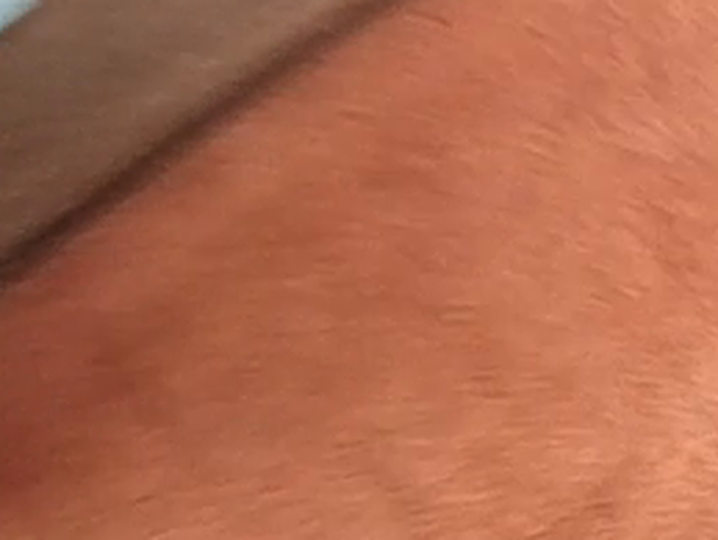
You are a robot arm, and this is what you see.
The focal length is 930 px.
[request] distance camera the surface at (170, 430)
(in centimetres)
[reply] 16.5 centimeters
[request] distance camera the surface at (699, 6)
(in centimetres)
[reply] 18.4 centimeters
[request] distance camera the surface at (256, 508)
(in centimetres)
[reply] 16.6 centimeters
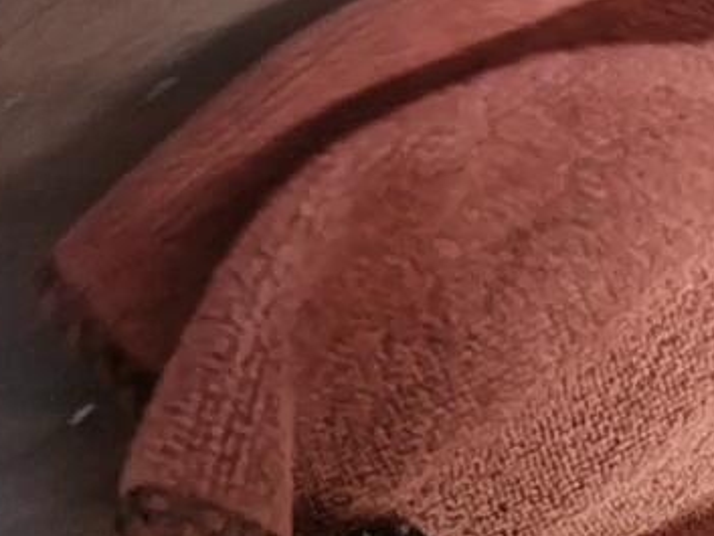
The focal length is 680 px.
[request] distance camera the surface at (43, 338)
(in centimetres)
[reply] 8.6 centimeters
[request] distance camera the surface at (174, 249)
(in centimetres)
[reply] 8.4 centimeters
[request] distance camera the surface at (621, 334)
(in centimetres)
[reply] 9.7 centimeters
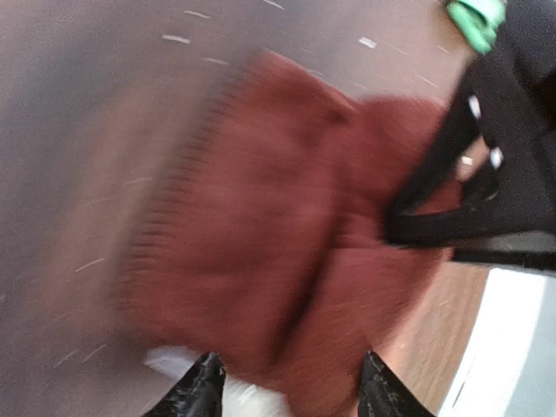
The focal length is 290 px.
[request] distance camera the surface at (202, 241)
(in centimetres)
[reply] 12.4 centimeters
[request] distance camera the surface at (477, 380)
(in centimetres)
[reply] 18.3 centimeters
[request] distance camera the surface at (445, 190)
(in centimetres)
[reply] 12.0 centimeters
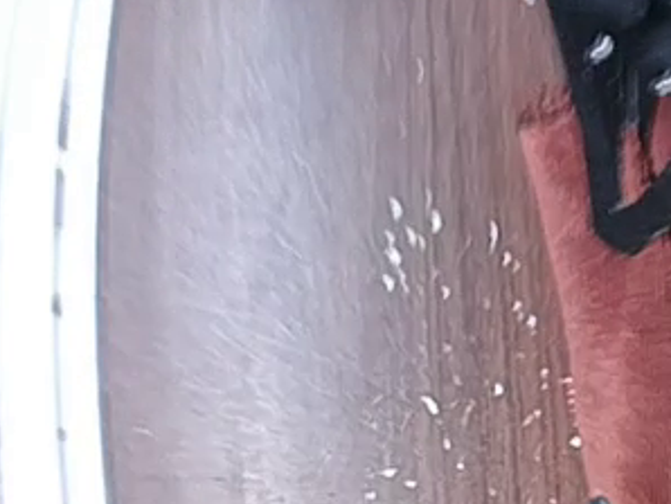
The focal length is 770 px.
[request] distance camera the surface at (242, 471)
(in centimetres)
[reply] 24.0 centimeters
[request] distance camera the surface at (541, 57)
(in centimetres)
[reply] 23.8 centimeters
[request] distance camera the surface at (417, 187)
(in centimetres)
[reply] 24.0 centimeters
